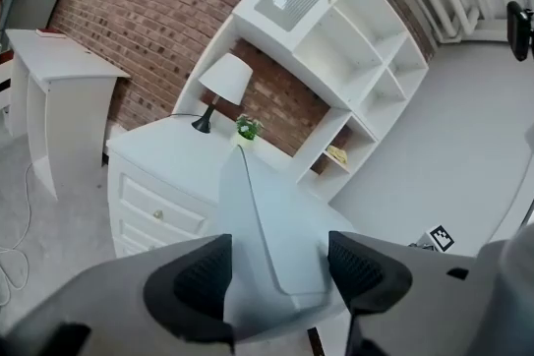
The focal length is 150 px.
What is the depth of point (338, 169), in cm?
95.0
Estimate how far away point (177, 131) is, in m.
0.510
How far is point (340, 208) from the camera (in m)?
1.169
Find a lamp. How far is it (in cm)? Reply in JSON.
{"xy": [226, 78], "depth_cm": 52.5}
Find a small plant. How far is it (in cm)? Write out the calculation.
Location: (248, 127)
Opposite edges: (237, 120), (258, 133)
Apparent size = √((258 - 237)² + (133 - 120)²) = 25 px
Real size ≈ 11.8 cm
Distance = focal length · real size / apparent size = 150 · 11.8 / 25 = 70.8 cm
